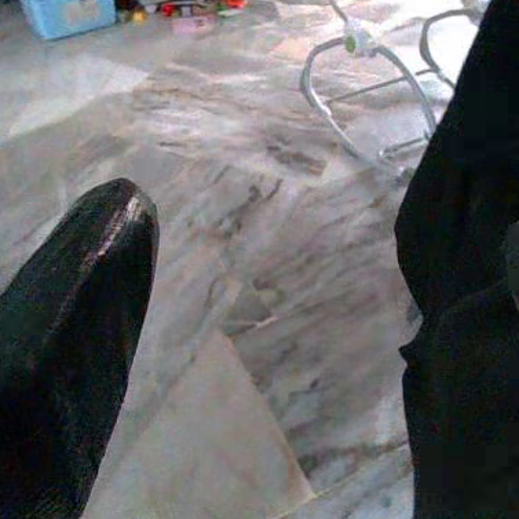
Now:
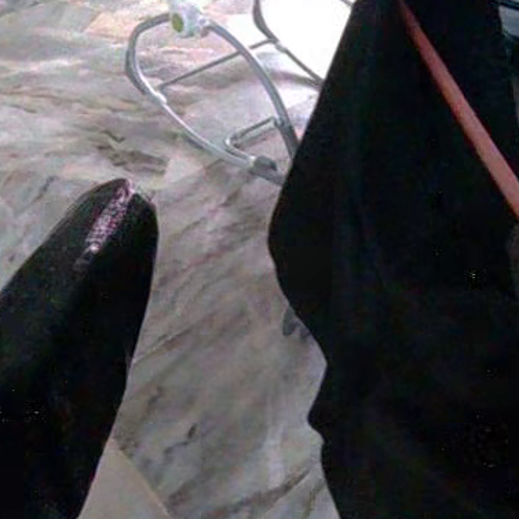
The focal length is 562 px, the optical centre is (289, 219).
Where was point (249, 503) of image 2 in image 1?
[355, 451]
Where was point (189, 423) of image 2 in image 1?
[313, 376]
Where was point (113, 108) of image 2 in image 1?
[285, 117]
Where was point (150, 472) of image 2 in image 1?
[276, 407]
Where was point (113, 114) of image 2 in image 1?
[284, 122]
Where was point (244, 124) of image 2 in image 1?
[398, 140]
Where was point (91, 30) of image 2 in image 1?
[275, 53]
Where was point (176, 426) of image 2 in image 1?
[303, 376]
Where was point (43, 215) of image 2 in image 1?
[217, 195]
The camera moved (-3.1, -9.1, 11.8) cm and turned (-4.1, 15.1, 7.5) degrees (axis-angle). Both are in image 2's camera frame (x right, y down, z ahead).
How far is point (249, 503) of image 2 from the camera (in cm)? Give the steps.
Match in image 1: (355, 451)
Lens distortion: small
Corrected for the turn = (355, 451) rotated by (4.1, -15.1, -7.5) degrees = (233, 404)
Disparity in y = 404 - 503 = -99 px
Pixels from centre = 404 - 219 = 185 px
Depth = (focal length * move down - pixels from centre * move ahead) / disparity = (562 * (-9.1) - 185 * 11.8) / (-99) = (-5114.2 - 2183) / (-99) = -7297.2 / (-99) = 73.7 cm
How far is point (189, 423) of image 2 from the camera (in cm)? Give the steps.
Match in image 1: (313, 376)
Lens distortion: small
Corrected for the turn = (313, 376) rotated by (4.1, -15.1, -7.5) degrees = (182, 341)
Disparity in y = 341 - 423 = -82 px
Pixels from centre = 341 - 219 = 122 px
Depth = (focal length * move down - pixels from centre * move ahead) / disparity = (562 * (-9.1) - 122 * 11.8) / (-82) = (-5114.2 - 1439.6) / (-82) = -6553.8 / (-82) = 79.9 cm
